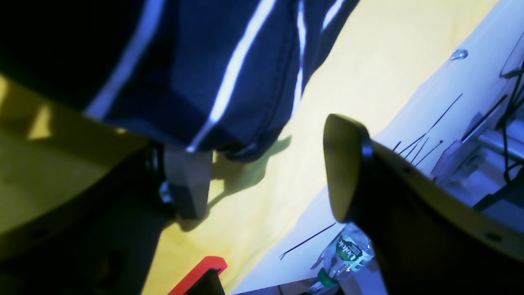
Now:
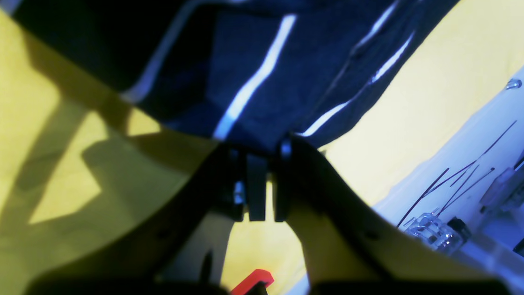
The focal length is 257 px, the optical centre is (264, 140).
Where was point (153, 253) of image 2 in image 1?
on the gripper
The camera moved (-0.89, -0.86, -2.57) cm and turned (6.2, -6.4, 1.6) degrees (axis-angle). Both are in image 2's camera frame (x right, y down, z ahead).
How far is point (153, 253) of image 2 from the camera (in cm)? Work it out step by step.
Same point in image 1: it moves with the camera, so can't triangulate
Depth by eye ≈ 5.3 cm
